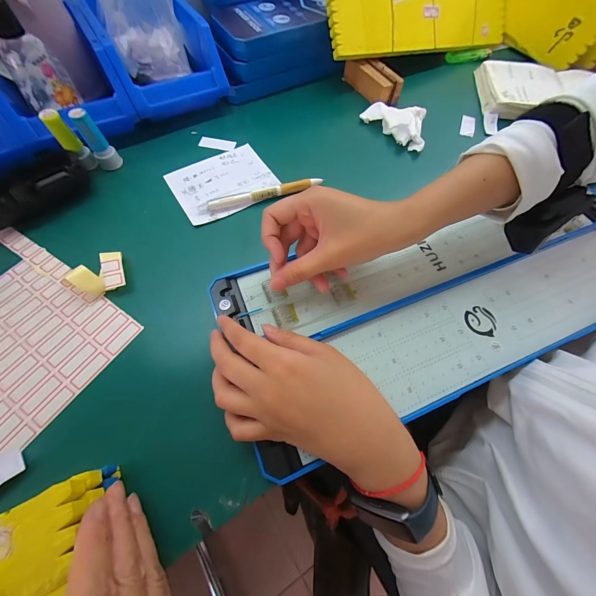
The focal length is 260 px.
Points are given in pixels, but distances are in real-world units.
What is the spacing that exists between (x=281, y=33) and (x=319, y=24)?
5.9 centimetres

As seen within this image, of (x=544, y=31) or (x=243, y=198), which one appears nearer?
(x=243, y=198)

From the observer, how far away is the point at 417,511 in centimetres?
16.0

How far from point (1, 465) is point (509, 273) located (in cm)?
46.1

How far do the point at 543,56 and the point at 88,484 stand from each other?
802 mm

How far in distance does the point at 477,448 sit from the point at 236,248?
0.31 meters

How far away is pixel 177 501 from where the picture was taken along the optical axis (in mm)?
186

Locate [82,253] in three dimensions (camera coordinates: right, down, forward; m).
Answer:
(-0.222, -0.046, 0.271)

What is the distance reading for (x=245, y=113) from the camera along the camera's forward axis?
39.0 cm

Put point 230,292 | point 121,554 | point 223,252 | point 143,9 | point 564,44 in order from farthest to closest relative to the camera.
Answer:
point 564,44 > point 143,9 > point 223,252 > point 230,292 > point 121,554

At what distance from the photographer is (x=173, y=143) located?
0.34m

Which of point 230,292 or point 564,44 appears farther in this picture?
point 564,44

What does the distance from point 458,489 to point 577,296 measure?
0.734 ft

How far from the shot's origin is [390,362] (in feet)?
0.75

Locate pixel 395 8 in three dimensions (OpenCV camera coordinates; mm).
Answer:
(137, -406, 369)

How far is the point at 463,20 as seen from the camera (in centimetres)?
43.6

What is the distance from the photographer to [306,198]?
0.21 metres

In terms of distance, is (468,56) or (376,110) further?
(468,56)

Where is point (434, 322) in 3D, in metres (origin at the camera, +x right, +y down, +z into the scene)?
(0.127, 0.023, 0.245)

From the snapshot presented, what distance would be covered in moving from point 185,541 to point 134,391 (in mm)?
114

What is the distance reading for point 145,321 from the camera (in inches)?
9.57

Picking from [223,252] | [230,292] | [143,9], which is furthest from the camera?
[143,9]

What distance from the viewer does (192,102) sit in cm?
34.5
